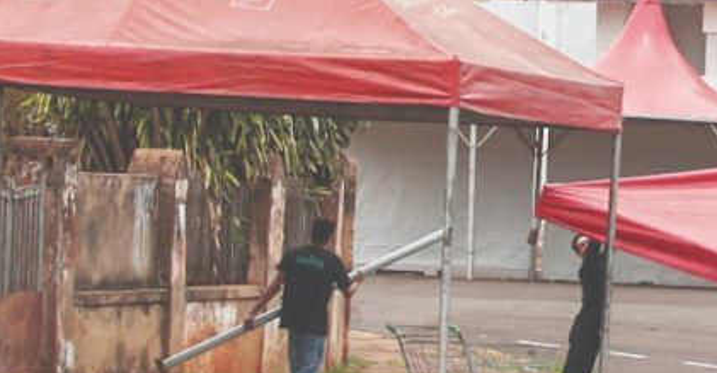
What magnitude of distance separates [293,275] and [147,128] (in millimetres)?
5967

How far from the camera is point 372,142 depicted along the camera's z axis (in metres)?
40.2

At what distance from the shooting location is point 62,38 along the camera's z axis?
15.6 m

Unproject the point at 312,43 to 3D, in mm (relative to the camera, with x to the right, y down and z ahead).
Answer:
(-291, -908, 15514)

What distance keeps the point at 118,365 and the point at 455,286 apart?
17768 millimetres

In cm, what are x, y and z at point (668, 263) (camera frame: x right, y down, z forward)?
(246, 61, 1959)

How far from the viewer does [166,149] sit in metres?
22.4

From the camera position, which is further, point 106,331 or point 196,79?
point 106,331

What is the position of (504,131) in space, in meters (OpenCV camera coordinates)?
(2.37, -0.89, 39.81)

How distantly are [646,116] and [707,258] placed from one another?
57.4 ft

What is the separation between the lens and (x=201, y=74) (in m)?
15.3

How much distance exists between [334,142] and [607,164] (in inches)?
594

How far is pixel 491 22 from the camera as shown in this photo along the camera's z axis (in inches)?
702

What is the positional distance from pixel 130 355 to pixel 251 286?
2080 millimetres

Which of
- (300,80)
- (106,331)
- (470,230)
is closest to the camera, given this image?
(300,80)

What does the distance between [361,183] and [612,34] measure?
590 centimetres

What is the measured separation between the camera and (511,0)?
141 ft

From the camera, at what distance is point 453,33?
16.3 m

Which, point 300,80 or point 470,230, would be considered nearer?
point 300,80

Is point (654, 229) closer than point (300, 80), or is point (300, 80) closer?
point (300, 80)

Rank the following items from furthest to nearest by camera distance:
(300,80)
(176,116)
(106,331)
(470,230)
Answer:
(470,230) > (176,116) > (106,331) > (300,80)

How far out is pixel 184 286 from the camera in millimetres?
20552

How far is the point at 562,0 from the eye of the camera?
139 feet
